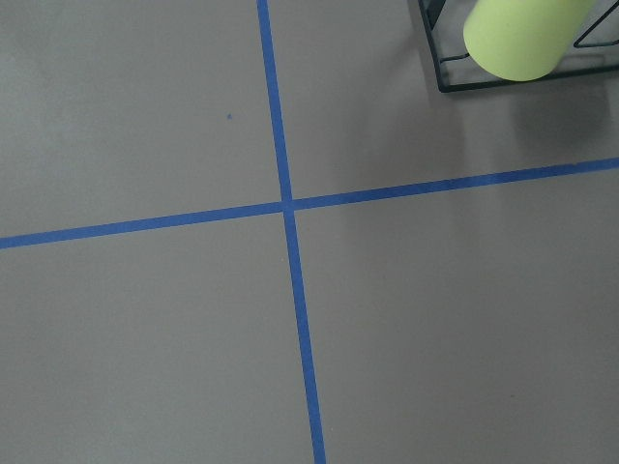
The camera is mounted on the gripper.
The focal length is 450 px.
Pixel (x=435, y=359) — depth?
403 mm.
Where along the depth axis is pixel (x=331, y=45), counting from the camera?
428 mm.
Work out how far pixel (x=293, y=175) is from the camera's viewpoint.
419 mm.
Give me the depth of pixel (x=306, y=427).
400 mm.
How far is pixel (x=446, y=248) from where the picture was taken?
411 mm.
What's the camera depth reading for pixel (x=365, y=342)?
405 mm.
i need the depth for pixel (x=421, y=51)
427 mm.
